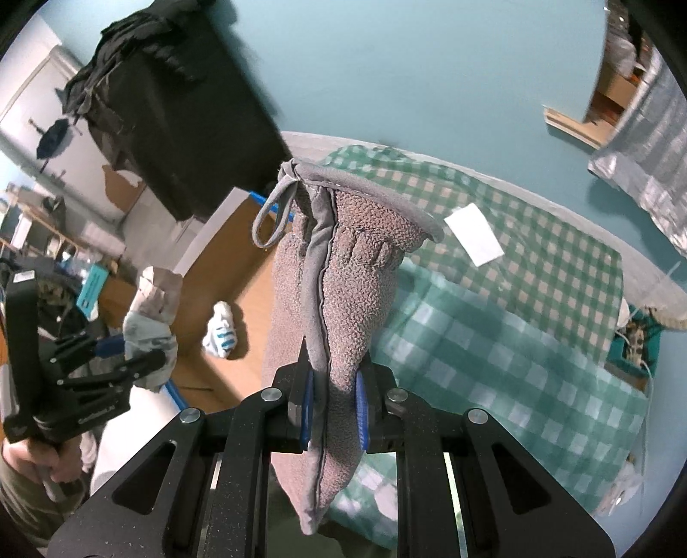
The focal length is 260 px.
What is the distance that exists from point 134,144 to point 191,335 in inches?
26.49

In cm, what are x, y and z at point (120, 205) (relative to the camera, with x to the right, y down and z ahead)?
(-221.8, -75.7, 203.8)

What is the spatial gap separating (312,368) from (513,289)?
725 millimetres

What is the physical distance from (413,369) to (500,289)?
18.45 inches

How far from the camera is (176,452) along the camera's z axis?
49mm

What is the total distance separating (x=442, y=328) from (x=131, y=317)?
0.363 meters

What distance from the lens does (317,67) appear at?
0.633 m

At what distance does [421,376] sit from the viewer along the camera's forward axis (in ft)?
1.045

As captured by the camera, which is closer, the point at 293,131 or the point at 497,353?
the point at 497,353

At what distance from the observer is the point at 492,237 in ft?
2.190

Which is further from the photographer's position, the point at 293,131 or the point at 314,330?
the point at 293,131

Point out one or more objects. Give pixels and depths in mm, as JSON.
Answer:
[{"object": "green checked cloth", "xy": [515, 344], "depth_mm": 293}, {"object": "fleece mitten", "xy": [339, 301], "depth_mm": 100}]

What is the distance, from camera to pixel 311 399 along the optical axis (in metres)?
0.084

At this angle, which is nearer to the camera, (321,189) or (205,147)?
(321,189)

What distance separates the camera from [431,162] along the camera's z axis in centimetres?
78.9

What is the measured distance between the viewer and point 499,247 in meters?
0.655

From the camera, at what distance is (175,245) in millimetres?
1605

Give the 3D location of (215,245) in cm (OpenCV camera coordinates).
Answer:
(-17.8, -4.9, 37.3)
